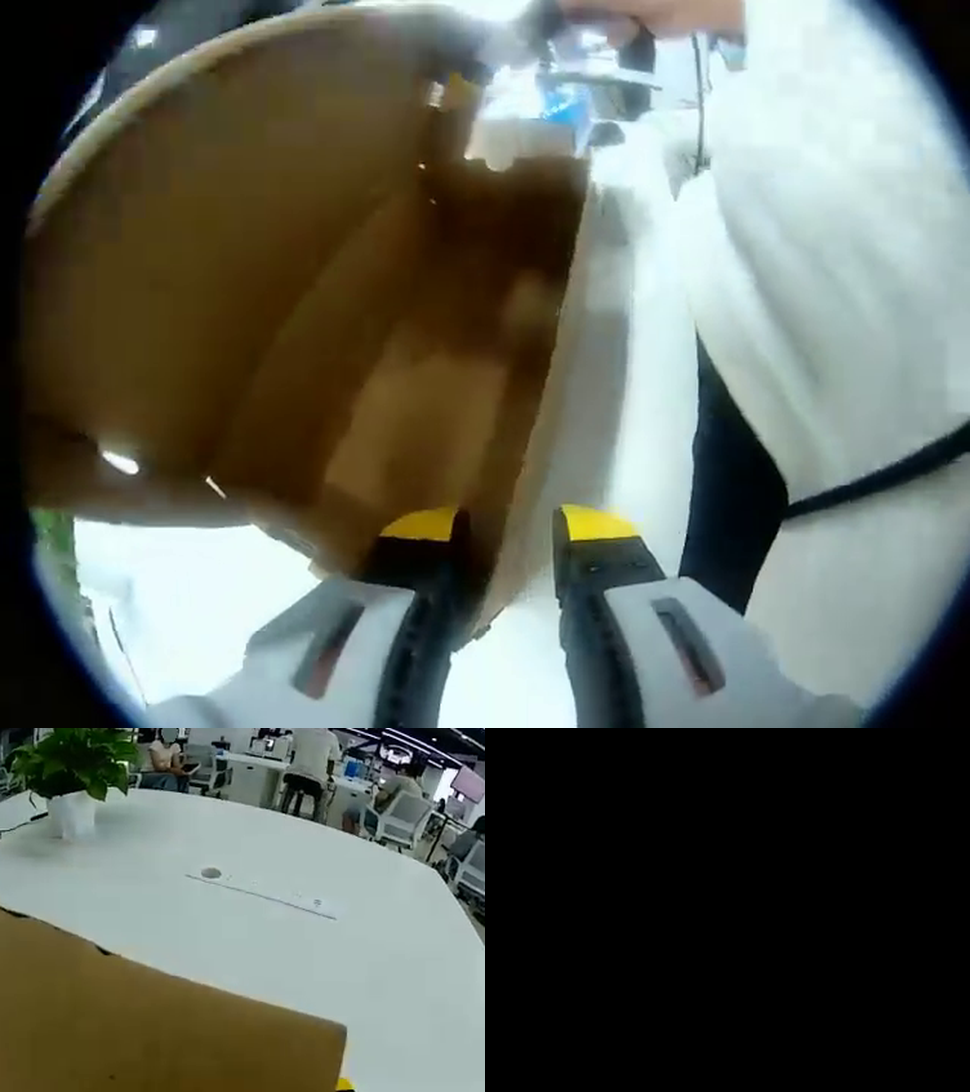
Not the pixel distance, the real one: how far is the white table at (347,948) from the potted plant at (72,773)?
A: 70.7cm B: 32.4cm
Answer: A
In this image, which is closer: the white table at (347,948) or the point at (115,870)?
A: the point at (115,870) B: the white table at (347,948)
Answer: B
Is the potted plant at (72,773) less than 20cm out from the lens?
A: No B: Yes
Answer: A
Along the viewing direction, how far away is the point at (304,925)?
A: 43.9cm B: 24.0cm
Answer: A
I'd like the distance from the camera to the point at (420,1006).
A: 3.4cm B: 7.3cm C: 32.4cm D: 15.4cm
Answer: C
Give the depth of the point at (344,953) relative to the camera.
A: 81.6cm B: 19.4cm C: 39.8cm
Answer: C
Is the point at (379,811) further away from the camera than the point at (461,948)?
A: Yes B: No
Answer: A
